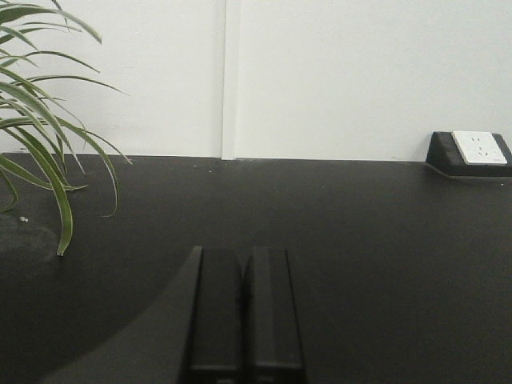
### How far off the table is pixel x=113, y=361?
19.7 cm.

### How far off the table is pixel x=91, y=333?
0.0 cm.

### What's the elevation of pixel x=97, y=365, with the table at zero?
19.8 cm.

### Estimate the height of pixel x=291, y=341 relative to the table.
19.2 cm.

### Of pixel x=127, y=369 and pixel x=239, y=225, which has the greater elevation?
Pixel x=127, y=369.

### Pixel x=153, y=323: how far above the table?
19.4 cm.

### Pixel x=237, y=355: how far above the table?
18.9 cm.

